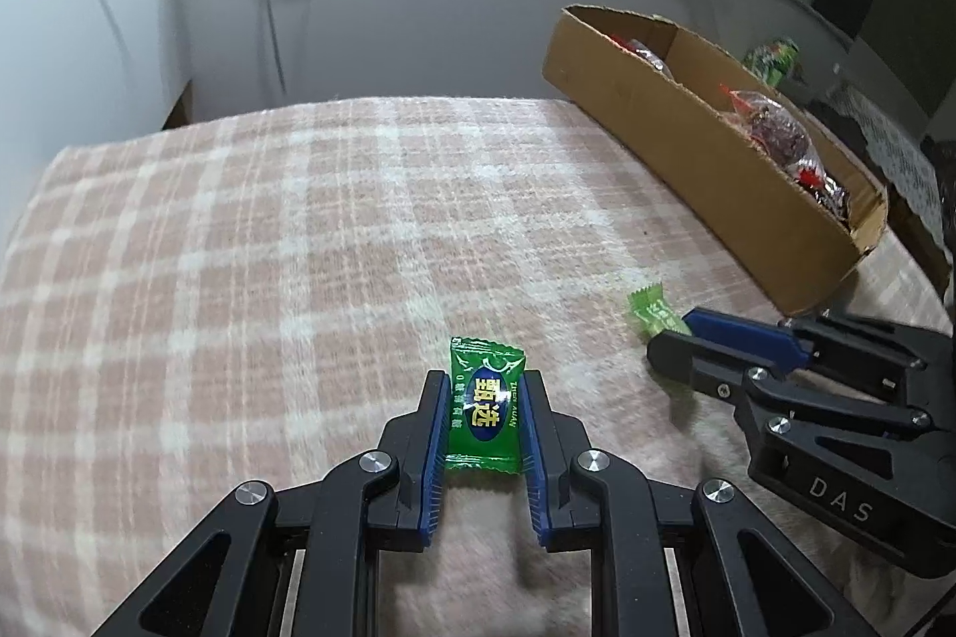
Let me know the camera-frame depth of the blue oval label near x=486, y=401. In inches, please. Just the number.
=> 4.6
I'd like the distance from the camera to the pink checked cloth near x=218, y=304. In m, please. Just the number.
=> 0.134
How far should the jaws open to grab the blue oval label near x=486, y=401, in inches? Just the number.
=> 0.6
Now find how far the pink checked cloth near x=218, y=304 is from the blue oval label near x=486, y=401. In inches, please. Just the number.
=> 4.2
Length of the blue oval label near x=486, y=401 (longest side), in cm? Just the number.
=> 2.0
